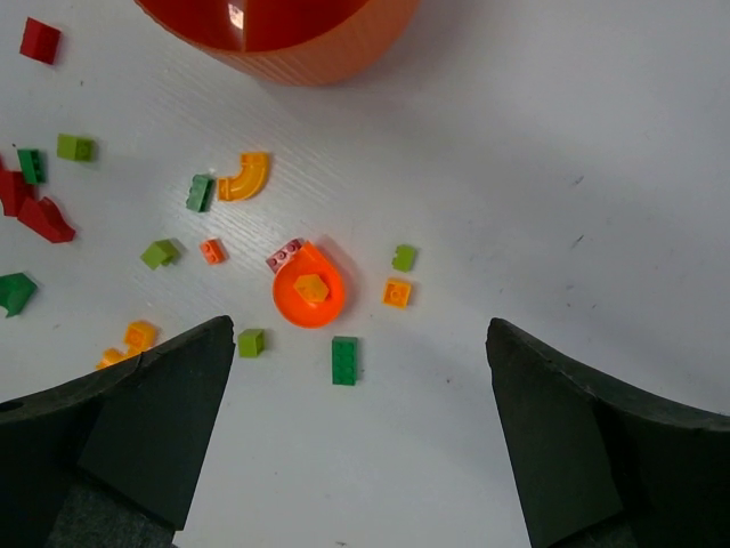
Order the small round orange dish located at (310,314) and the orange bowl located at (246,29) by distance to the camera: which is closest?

the orange bowl

